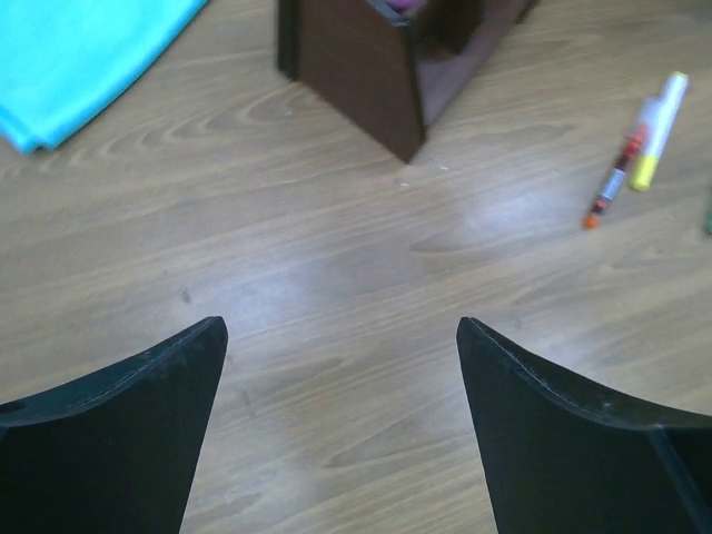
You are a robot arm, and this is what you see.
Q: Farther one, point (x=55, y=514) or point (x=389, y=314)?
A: Point (x=389, y=314).
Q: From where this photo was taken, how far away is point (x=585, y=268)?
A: Roughly 375 mm.
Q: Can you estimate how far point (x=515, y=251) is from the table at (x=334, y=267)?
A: Roughly 155 mm.
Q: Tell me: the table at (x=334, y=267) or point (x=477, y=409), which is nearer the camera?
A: Point (x=477, y=409).
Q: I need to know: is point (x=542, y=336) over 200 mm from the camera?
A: Yes.
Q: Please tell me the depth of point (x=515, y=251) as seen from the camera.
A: Roughly 369 mm.
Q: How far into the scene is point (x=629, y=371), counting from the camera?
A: Roughly 367 mm.
